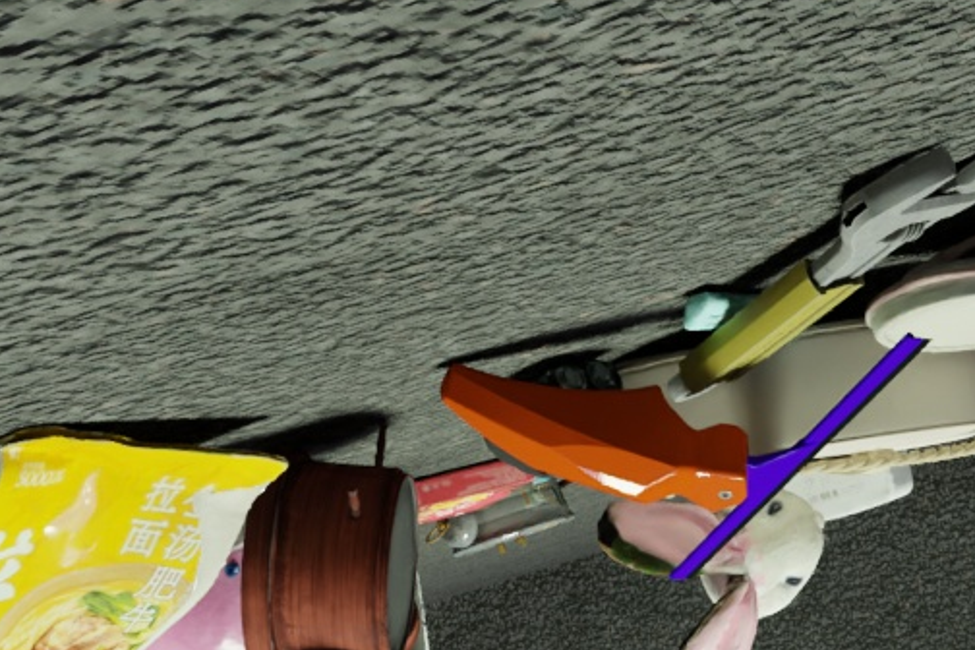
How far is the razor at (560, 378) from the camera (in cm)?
95.4
